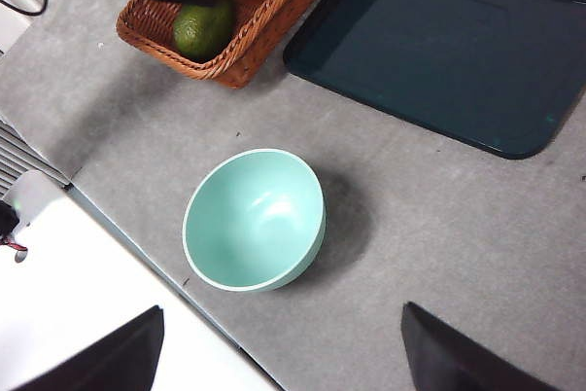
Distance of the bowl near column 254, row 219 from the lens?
15.7 inches
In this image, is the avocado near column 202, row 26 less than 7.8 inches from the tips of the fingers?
no
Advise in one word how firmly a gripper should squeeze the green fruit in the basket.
Gently
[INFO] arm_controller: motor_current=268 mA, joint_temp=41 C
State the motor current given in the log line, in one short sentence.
The motor current is 268 mA.
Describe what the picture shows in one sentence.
A mint-green bowl sits on a grey surface near a brown woven basket holding a green fruit and a dark tray, with two dark gripper fingers at the bottom edge.
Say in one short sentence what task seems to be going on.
A gripper seems to be positioned to pick something up from a grey surface or place something on it.
